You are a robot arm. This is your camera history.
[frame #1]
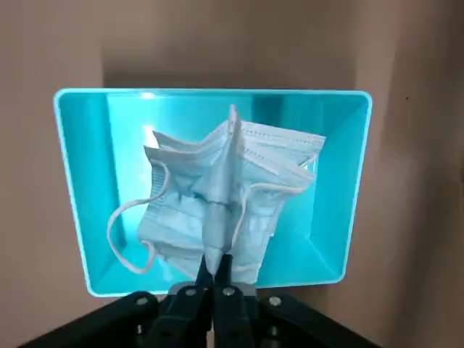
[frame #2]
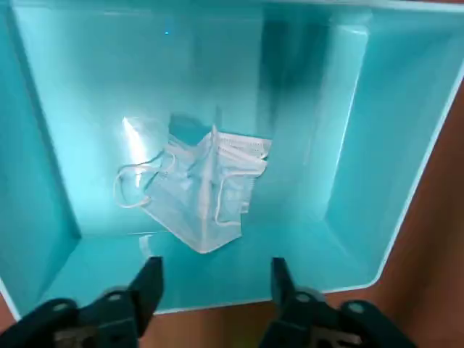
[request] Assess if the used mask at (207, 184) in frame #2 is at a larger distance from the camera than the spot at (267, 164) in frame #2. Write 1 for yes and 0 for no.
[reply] 0
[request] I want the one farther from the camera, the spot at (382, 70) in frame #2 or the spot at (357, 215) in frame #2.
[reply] The spot at (357, 215) in frame #2
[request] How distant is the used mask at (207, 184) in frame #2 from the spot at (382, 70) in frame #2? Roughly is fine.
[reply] 188 mm
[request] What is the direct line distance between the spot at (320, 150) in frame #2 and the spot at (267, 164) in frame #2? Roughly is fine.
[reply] 61 mm
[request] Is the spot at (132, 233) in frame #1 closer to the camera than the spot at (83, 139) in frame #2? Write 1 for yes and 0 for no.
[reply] 0
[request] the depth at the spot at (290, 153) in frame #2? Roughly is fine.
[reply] 308 mm
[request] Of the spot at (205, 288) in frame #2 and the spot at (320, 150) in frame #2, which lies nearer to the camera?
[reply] The spot at (205, 288) in frame #2
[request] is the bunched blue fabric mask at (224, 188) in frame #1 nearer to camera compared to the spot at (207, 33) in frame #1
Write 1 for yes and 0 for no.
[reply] 1
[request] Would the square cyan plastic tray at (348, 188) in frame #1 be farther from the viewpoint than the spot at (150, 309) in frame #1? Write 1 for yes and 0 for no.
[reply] 1
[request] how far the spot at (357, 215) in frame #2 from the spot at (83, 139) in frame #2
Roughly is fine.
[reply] 284 mm
